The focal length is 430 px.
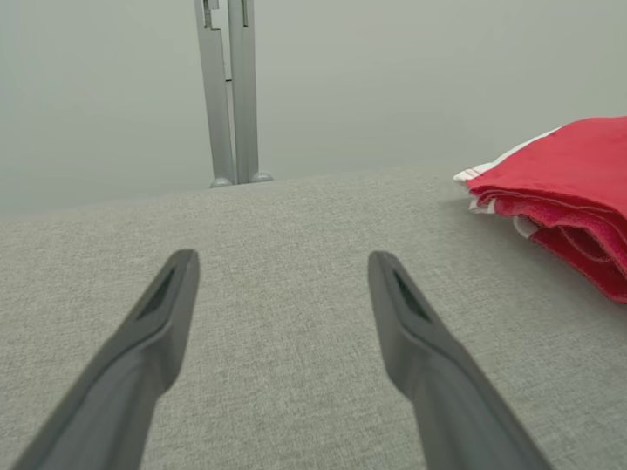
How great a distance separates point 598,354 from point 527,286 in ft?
0.175

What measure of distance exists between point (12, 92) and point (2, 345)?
1.609ft

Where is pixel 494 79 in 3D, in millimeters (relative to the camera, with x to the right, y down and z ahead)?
(321, -279, 794)

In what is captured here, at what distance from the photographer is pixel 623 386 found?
0.206 meters

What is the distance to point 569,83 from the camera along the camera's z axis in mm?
857

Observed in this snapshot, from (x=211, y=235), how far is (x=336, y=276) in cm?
9.9

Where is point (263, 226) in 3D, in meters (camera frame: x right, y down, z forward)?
(-0.038, -0.007, 0.319)

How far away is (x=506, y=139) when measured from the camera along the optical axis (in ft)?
2.870

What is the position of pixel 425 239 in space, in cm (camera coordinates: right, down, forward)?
(7.7, 0.3, 30.4)

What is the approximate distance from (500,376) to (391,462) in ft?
0.235

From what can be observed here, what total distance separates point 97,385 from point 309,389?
0.143m

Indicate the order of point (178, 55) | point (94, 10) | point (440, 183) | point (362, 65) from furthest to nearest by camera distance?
point (362, 65) > point (178, 55) > point (94, 10) > point (440, 183)

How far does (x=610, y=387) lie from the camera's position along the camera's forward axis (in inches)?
8.06

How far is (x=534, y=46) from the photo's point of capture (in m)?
0.787

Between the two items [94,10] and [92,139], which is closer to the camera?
[94,10]

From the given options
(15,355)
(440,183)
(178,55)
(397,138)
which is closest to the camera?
(15,355)

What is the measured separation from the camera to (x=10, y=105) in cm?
54.7

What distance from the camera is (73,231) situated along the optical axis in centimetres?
30.9

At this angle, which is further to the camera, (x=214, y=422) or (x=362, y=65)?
(x=362, y=65)

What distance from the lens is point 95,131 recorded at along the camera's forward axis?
1.983ft

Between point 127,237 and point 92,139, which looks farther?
point 92,139

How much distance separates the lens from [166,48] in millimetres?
583

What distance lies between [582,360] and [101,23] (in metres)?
0.628
